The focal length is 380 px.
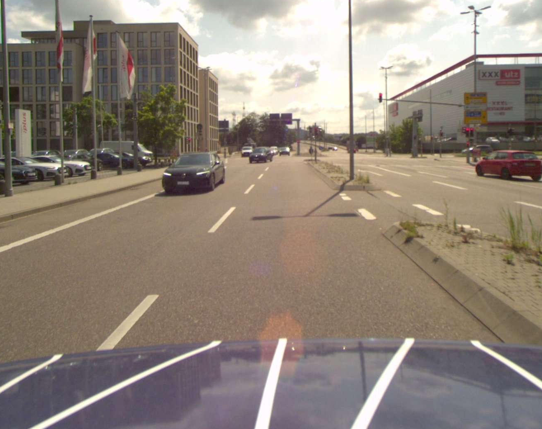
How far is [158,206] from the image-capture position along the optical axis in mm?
11603

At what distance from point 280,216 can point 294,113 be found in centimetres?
5151

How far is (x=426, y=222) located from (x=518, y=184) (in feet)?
37.1

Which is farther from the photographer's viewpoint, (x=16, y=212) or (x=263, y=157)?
(x=263, y=157)

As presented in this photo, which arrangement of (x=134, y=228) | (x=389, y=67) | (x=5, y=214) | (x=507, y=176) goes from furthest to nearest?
(x=389, y=67) > (x=507, y=176) > (x=5, y=214) > (x=134, y=228)

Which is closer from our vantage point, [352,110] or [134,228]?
[134,228]

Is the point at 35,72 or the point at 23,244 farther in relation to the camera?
the point at 35,72

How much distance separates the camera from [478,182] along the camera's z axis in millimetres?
17209

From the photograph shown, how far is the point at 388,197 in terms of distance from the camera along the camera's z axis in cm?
1161

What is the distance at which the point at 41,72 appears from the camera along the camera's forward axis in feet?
240

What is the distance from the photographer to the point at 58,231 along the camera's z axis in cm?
865

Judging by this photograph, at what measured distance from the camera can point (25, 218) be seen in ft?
33.1

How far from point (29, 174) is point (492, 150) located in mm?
52563

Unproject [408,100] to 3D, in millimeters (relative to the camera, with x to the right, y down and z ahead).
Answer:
(12458, -10183, 32136)

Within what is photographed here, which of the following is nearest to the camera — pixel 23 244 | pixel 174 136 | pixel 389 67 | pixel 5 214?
pixel 23 244

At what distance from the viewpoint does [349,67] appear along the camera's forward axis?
1416 cm

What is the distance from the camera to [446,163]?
31.8m

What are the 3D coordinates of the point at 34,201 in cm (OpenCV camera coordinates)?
(-751, -47, 1237)

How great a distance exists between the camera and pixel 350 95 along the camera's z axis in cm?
1443

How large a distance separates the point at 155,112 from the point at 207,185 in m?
21.0

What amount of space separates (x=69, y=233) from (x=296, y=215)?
5.03 m

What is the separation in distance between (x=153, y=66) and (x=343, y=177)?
67.2 m

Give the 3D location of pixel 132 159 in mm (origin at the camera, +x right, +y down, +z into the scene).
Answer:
(-11082, -4455, 30303)
